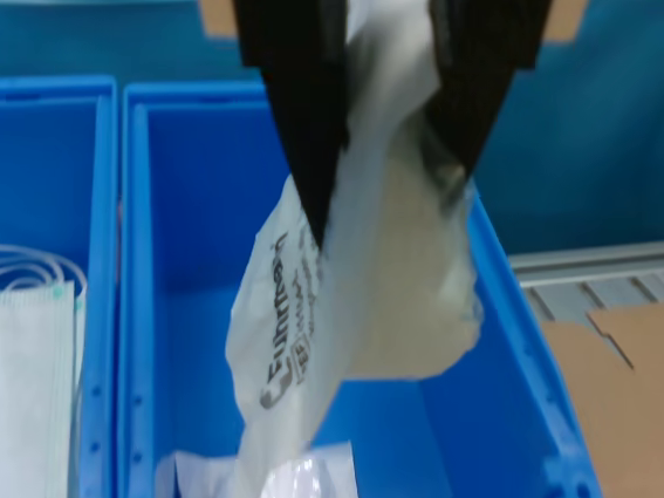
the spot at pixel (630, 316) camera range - 47.9 centimeters
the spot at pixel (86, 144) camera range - 36.3 centimeters
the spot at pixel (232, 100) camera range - 35.4 centimeters
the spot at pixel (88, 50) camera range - 49.5 centimeters
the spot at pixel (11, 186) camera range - 37.4 centimeters
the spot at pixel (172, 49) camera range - 50.5 centimeters
